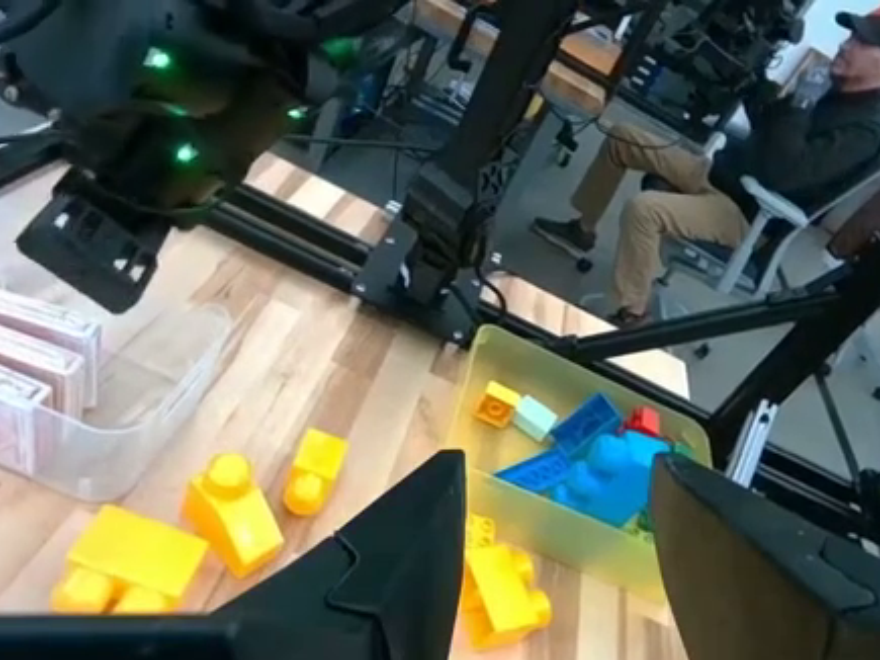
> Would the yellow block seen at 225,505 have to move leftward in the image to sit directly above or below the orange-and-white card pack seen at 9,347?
yes
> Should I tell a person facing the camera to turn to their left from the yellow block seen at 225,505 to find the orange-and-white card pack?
no
